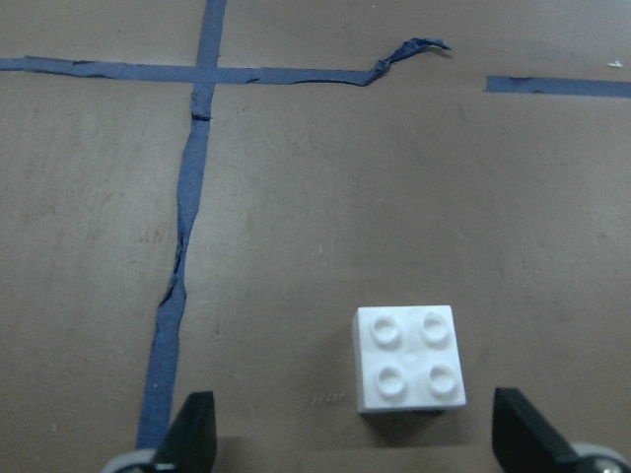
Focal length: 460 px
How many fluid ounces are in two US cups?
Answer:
16 fluid ounces
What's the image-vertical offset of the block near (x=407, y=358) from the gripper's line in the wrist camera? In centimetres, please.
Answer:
Up 2.2cm.
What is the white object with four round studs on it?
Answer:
A toy building brick
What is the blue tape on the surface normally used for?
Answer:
Tape like this is normally used for marking off areas or holding things in place.
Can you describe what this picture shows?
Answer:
A white studded block sits on a brownish-grey surface marked with strips of blue tape, with dark gripper fingers at the bottom edge of the view.
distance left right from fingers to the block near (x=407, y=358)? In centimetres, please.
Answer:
Right 1.6cm.
